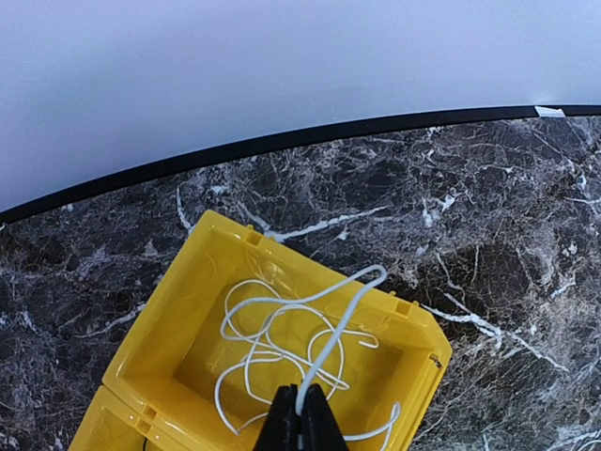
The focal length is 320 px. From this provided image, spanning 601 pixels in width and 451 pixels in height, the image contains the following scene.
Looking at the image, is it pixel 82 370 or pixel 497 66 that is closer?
pixel 82 370

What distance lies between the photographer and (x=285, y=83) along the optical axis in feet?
0.877

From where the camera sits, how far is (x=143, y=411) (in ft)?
0.446

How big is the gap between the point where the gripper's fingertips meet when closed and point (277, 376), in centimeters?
13.2

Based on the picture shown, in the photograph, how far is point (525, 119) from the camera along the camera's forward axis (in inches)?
12.47

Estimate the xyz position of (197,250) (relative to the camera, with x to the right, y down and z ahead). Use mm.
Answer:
(-53, 13, 175)

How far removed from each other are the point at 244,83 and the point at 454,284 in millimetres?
245

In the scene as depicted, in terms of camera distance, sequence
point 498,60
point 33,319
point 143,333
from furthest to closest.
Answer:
1. point 498,60
2. point 33,319
3. point 143,333

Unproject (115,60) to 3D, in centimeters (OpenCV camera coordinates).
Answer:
(-13.6, -12.8, 19.9)

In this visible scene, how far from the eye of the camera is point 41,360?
0.706 feet

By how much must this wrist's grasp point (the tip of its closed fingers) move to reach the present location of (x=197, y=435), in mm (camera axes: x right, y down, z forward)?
(-50, 50, 40)

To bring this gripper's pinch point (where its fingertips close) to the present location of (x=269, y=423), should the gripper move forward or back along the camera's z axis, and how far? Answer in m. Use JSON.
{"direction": "back", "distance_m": 0.023}

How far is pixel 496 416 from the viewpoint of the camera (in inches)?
7.55

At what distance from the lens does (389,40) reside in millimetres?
243

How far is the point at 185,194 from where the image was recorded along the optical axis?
279 mm

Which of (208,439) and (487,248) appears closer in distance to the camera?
(208,439)

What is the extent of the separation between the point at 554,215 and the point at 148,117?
0.417m

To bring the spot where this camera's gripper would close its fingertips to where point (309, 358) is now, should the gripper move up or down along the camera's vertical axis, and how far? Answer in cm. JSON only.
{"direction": "down", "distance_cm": 4.0}

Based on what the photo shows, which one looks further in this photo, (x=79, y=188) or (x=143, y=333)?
(x=79, y=188)

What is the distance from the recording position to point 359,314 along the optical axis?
0.182 meters

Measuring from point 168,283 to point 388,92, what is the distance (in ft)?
0.887

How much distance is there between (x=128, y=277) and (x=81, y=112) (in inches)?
5.99

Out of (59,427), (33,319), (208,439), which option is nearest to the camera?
(208,439)

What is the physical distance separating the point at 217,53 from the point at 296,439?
0.251 metres

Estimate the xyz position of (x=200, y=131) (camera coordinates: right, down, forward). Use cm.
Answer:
(-9.0, -9.3, 29.6)

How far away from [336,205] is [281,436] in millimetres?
221

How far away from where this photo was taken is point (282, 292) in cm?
23.2
